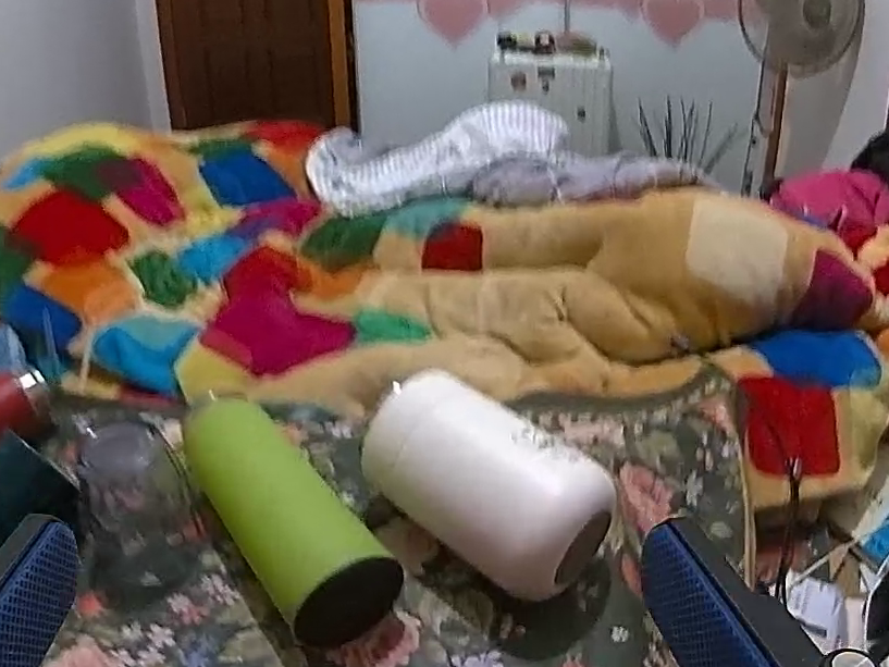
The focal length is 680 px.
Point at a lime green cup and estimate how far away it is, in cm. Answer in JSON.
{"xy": [298, 521], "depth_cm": 32.9}
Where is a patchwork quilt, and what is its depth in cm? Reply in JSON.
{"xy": [374, 282], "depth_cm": 81.2}
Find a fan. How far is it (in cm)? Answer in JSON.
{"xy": [799, 10], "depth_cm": 127.3}
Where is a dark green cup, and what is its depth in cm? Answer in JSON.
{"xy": [4, 499], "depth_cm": 35.4}
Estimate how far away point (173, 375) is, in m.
0.700
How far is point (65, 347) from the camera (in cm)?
72.6
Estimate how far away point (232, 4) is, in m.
2.558
